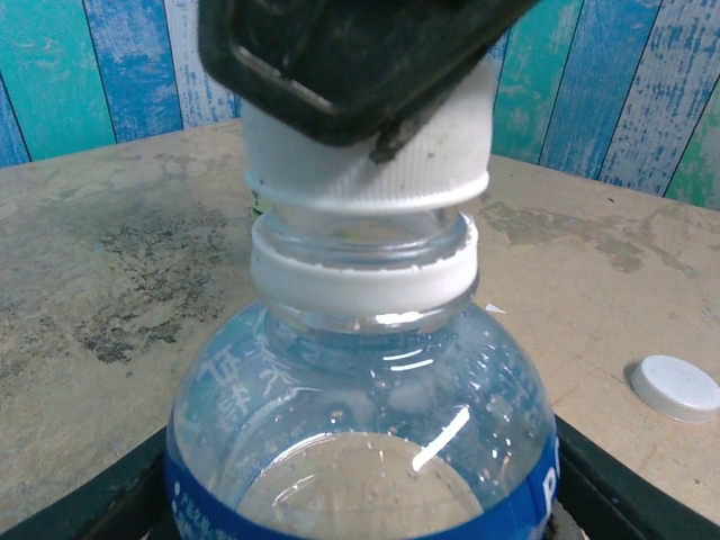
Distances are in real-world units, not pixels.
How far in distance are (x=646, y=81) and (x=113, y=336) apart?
1.992 ft

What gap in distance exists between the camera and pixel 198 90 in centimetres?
59.8

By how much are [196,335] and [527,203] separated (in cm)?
35.4

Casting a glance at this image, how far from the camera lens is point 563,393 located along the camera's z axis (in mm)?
234

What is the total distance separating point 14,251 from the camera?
30.6cm

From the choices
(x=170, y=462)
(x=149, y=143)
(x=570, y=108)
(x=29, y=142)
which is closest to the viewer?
(x=170, y=462)

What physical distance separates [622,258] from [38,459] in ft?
1.351

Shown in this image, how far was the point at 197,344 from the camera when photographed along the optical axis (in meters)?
0.243

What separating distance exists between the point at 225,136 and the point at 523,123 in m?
0.408

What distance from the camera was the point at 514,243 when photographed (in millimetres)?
376

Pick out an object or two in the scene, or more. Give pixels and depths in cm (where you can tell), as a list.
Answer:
- loose white cap (675,387): 22.8 cm
- blue-labelled bottle (360,450)
- white collar ring (360,277)

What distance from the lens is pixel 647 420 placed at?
22.2 centimetres

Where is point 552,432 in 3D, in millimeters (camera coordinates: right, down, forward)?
(31, 26, 70)

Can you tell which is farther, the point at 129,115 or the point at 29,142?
the point at 129,115

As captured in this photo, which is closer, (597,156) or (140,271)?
(140,271)

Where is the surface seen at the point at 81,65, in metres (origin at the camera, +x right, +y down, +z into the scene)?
(-0.304, -0.222, 0.471)

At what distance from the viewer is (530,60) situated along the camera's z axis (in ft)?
1.894

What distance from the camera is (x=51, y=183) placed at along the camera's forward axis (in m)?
0.406
